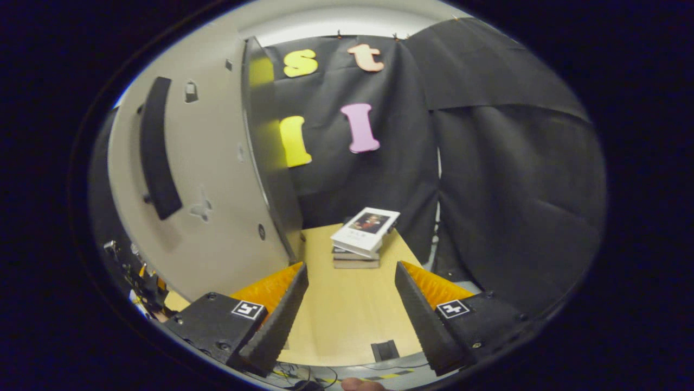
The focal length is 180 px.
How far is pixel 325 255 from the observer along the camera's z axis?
25.58 inches

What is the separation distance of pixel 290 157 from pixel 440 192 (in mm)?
886

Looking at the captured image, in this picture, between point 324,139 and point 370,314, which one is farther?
point 324,139

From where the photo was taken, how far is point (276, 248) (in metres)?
0.393

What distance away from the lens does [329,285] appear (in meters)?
0.511

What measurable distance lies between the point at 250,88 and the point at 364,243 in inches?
23.05

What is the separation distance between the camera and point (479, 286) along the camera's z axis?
80.5cm

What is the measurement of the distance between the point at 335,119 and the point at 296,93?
0.910 ft

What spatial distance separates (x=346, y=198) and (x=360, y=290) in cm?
56.2

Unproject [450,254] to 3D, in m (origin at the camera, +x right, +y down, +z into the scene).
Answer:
(0.722, 0.442, 1.028)

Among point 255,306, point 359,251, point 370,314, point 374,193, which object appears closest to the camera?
point 255,306

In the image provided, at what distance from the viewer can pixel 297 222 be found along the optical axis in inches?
25.44

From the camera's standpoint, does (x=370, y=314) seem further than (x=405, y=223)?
No

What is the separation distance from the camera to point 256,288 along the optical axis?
9.3 cm

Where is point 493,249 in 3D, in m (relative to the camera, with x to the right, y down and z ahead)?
(0.796, 0.309, 0.673)

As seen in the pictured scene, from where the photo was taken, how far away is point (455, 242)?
94.4cm

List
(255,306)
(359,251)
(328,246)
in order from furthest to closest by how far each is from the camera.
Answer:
(328,246), (359,251), (255,306)

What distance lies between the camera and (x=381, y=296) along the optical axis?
0.440 m

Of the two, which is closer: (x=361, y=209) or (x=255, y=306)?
(x=255, y=306)

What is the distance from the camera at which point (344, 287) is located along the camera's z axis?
495 millimetres

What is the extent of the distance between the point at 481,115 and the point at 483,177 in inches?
13.45

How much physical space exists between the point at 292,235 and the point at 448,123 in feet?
3.034

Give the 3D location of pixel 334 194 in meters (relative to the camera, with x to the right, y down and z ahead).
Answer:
(-0.077, -0.031, 0.917)
